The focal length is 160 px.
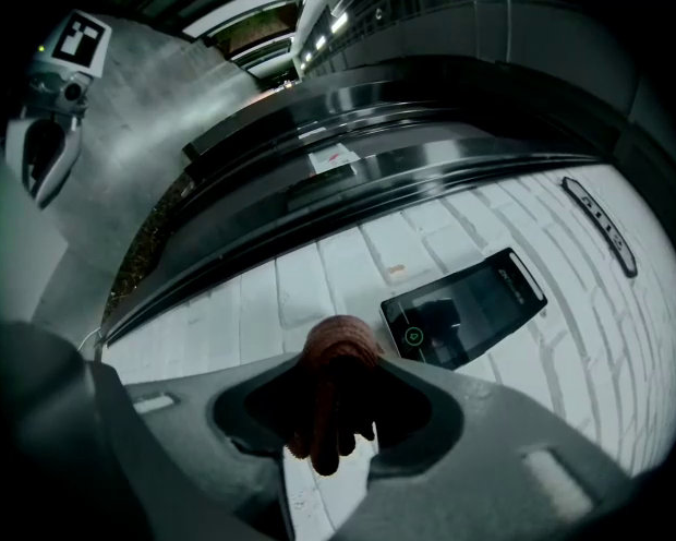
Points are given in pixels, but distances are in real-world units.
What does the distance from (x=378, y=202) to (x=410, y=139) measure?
864 mm

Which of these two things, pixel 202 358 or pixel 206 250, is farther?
pixel 206 250

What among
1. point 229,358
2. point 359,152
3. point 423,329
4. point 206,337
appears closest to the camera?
point 423,329

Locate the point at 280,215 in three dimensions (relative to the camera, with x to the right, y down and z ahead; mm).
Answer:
(-76, -73, 205)

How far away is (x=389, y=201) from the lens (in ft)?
0.669

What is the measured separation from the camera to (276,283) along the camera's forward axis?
20.5cm

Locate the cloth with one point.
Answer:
(335,389)

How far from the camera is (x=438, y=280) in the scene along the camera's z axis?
0.130m

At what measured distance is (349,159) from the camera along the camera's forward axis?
699mm

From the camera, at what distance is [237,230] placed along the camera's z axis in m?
0.217

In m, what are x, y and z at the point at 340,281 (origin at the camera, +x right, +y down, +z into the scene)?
(0.003, 0.013, 0.183)

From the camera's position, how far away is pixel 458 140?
8.24 inches

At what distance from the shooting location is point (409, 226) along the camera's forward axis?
0.196 meters

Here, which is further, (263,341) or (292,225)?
(292,225)

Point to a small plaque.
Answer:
(600, 225)

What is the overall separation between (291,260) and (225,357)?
155mm

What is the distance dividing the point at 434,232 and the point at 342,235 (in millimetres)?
117

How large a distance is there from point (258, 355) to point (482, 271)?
0.804 feet

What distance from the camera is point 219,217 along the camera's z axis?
0.781 m
